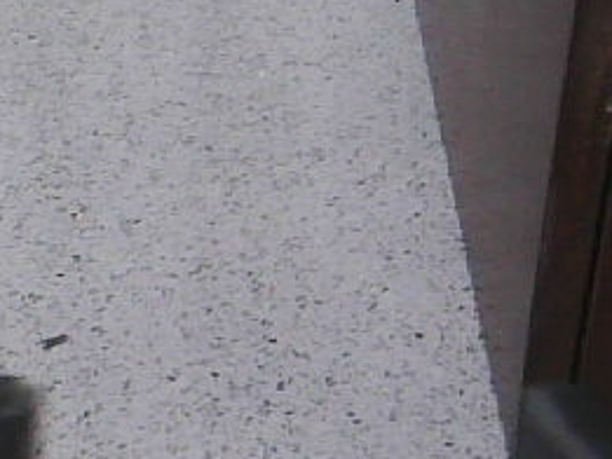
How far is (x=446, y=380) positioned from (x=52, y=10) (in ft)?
0.863

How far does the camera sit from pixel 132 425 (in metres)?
0.341

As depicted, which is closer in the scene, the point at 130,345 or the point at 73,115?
the point at 130,345

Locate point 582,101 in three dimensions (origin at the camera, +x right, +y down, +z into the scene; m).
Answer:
(0.058, -0.027, 0.244)

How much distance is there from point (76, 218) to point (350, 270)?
99 mm

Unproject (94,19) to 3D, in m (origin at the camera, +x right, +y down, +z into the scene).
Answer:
(-0.093, -0.093, 0.503)

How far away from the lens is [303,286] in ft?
1.248

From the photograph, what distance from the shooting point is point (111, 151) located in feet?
1.423

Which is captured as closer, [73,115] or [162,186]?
[162,186]

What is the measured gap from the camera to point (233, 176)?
42.1cm

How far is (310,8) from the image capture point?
50.6 cm

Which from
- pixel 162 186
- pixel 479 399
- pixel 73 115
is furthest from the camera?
pixel 73 115

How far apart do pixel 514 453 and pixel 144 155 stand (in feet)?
0.597

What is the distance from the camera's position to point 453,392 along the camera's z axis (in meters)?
0.348

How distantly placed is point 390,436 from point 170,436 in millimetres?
63

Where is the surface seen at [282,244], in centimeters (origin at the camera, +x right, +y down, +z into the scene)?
(-0.8, 0.5, 39.5)

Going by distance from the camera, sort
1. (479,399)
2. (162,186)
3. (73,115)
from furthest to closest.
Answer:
(73,115)
(162,186)
(479,399)

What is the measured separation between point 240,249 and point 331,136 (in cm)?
6.9

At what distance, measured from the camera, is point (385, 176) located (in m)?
0.420

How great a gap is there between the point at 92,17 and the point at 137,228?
14.2cm

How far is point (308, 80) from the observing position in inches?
18.35

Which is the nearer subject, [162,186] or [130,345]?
[130,345]

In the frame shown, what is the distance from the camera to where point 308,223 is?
1.321 feet
